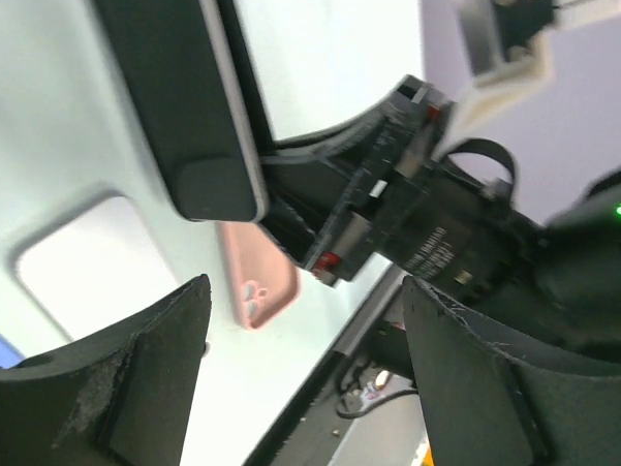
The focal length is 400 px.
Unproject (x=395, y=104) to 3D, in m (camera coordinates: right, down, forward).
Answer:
(0.035, -0.053, 0.167)

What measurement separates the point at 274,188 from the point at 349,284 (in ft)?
0.997

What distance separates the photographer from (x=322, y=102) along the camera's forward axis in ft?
1.275

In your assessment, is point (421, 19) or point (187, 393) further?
point (421, 19)

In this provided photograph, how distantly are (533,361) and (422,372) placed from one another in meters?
0.057

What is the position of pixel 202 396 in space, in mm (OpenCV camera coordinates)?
(-87, 132, 322)

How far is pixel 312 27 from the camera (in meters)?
0.357

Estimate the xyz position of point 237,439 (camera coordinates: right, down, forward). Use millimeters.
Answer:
(-68, 191, 369)

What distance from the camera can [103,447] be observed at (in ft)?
0.241

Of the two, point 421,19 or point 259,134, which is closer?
point 259,134

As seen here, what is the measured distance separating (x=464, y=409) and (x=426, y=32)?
626 mm

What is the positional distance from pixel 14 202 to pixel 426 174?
0.193 meters

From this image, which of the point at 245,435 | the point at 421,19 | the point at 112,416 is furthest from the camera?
the point at 421,19

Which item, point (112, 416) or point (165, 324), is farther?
point (165, 324)

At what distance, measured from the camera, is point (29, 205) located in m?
0.200

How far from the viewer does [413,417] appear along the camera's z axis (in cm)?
82.2

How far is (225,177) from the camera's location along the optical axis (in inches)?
8.17

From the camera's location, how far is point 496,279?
0.185 metres

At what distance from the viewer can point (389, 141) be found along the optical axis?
6.46 inches

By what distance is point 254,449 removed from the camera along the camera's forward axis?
0.398 metres

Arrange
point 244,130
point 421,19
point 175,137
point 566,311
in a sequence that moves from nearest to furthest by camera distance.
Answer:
1. point 566,311
2. point 244,130
3. point 175,137
4. point 421,19

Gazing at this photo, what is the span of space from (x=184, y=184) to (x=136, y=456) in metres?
0.164

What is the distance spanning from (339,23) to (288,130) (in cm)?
12.8
